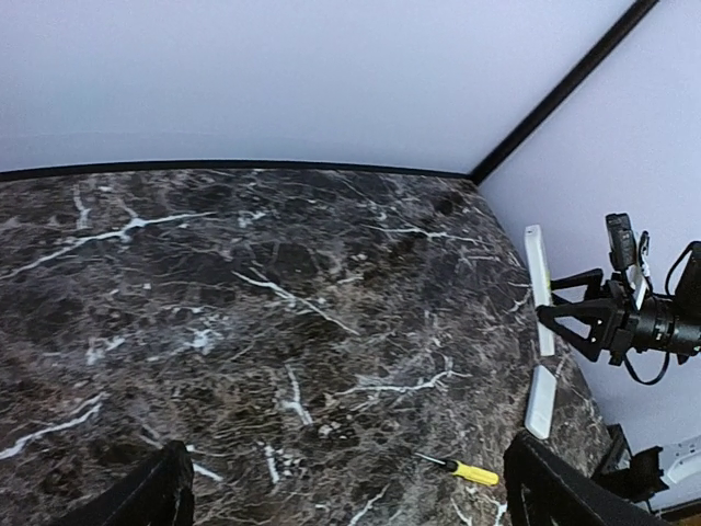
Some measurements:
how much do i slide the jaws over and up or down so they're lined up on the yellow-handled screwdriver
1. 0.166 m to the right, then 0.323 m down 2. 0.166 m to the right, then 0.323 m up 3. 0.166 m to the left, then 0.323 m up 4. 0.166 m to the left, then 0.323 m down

1

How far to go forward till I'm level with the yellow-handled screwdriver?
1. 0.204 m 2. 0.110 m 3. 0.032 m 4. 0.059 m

1

